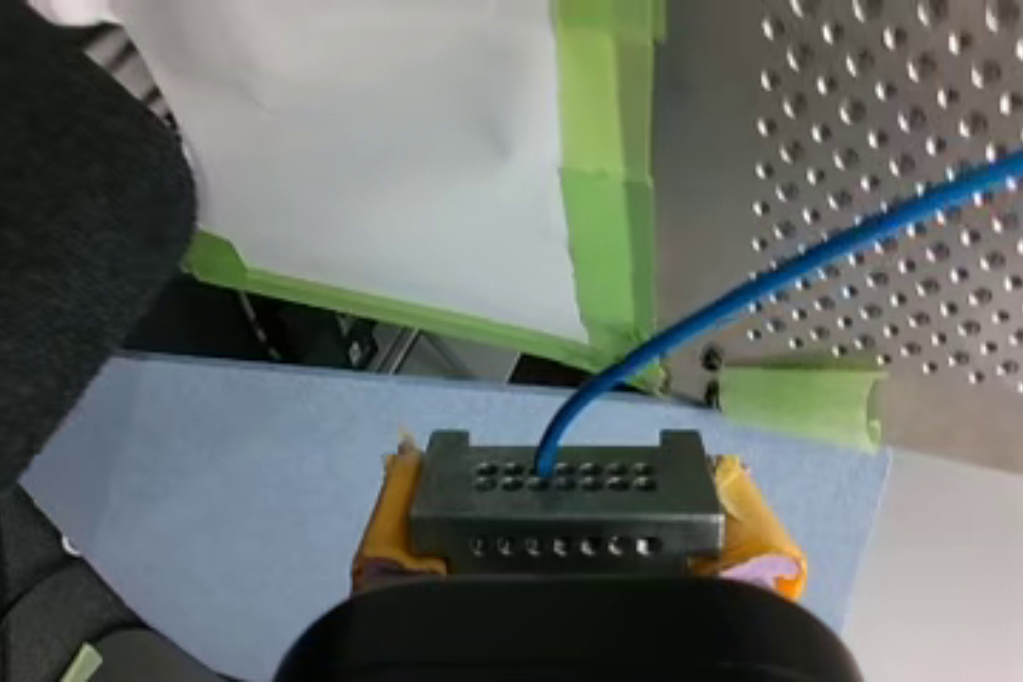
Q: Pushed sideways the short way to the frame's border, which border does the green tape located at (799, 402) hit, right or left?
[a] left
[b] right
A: b
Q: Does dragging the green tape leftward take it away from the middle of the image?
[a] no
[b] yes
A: a
